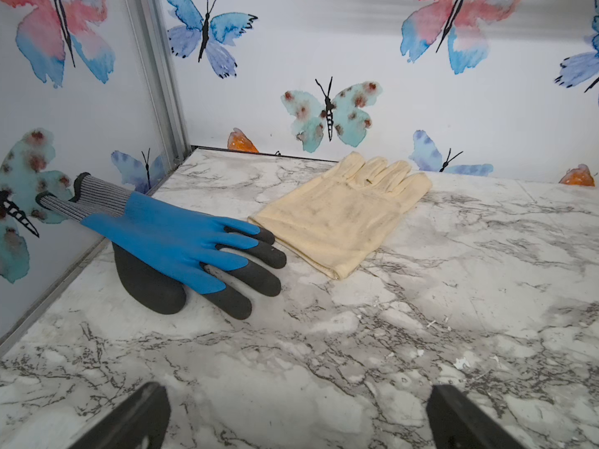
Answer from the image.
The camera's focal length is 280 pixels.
Depth of the beige glove located at column 344, row 214 from the viewer, in inches?
Answer: 12.9
The point at column 361, row 194 is how far from the camera, in inches?
Answer: 14.1
Along the viewing direction, how far away is the blue glove located at column 176, row 243, in inches?
Answer: 10.0
Between the point at column 54, row 434 and the point at column 50, row 109, which is at greater depth?
Answer: point at column 50, row 109
